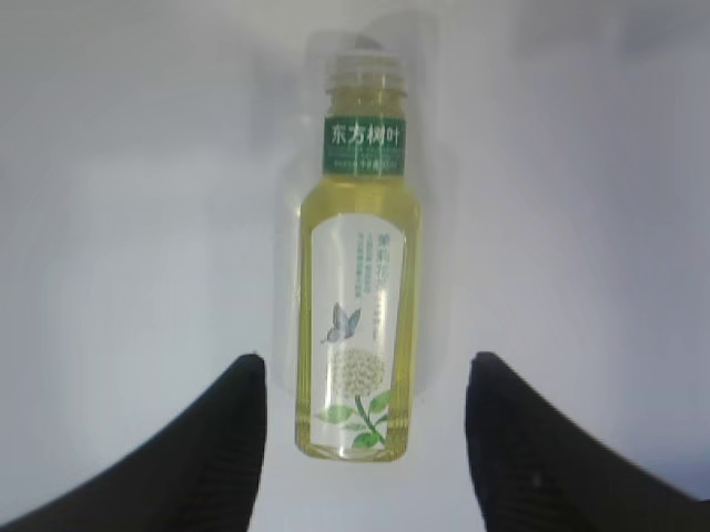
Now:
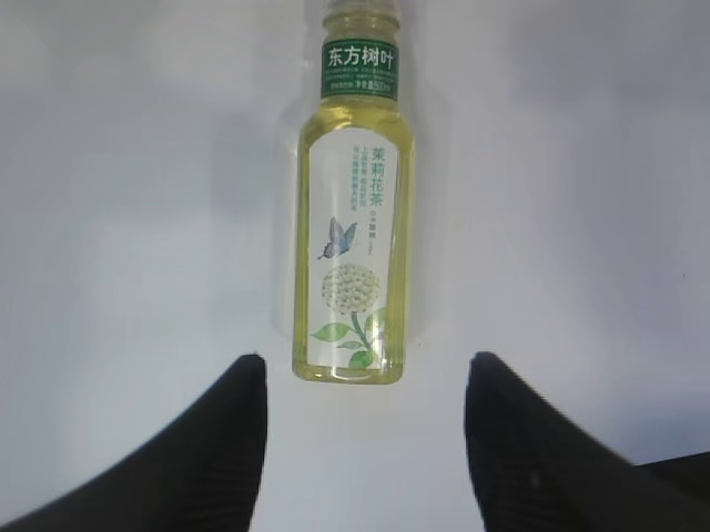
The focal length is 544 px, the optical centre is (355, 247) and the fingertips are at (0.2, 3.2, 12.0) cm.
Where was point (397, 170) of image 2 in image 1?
[403, 254]
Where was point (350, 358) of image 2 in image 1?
[353, 439]
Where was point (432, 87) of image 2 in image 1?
[438, 141]
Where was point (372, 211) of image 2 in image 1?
[377, 297]
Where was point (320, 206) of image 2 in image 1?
[322, 290]
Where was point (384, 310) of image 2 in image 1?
[388, 393]
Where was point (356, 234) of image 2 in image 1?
[360, 320]
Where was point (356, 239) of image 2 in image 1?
[360, 325]
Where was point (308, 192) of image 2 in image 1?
[310, 274]
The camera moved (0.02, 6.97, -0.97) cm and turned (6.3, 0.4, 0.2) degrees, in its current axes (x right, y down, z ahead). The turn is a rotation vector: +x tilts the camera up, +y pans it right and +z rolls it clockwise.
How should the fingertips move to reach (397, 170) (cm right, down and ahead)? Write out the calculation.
Same point in image 1: (403, 254)
Lens distortion: small
Without the rotation = (403, 254) rotated by (-6.3, -0.4, -0.2) degrees = (400, 314)
Shift in y = 314 - 170 = 144 px
Pixels from centre = 314 - 247 = 67 px
Depth = (focal length * move down - pixels from centre * move ahead) / shift = (544 * 6.97 - 67 * (-0.97)) / 144 = (3791.68 - (-64.99)) / 144 = 3856.67 / 144 = 26.8 cm
Right of the camera = (x - centre x) * depth / focal length = (397 - 355) * 26.8 / 544 = 2.1 cm
Down from the camera = (y - centre y) * depth / focal length = (170 - 247) * 26.8 / 544 = -3.8 cm
Offset = (right, down, depth) - fingertips = (2.1, -3.8, 26.8) - (0.2, 3.2, 12.0) = (1.9, -7.0, 14.8) cm
Is that point where the fingertips would close? no
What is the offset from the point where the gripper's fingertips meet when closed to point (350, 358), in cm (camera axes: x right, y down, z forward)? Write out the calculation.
Same point in image 1: (353, 439)
Lens distortion: small
Without the rotation = (353, 439) rotated by (-6.3, -0.4, -0.2) degrees = (350, 509)
Shift in y = 509 - 358 = 151 px
Pixels from centre = 509 - 247 = 262 px
Depth = (focal length * move down - pixels from centre * move ahead) / shift = (544 * 6.97 - 262 * (-0.97)) / 151 = (3791.68 - (-254.14)) / 151 = 4045.82 / 151 = 26.8 cm
Right of the camera = (x - centre x) * depth / focal length = (350 - 355) * 26.8 / 544 = -0.2 cm
Down from the camera = (y - centre y) * depth / focal length = (358 - 247) * 26.8 / 544 = 5.5 cm
Offset = (right, down, depth) - fingertips = (-0.2, 5.5, 26.8) - (0.2, 3.2, 12.0) = (-0.4, 2.3, 14.8) cm
Is that point where the fingertips would close? no
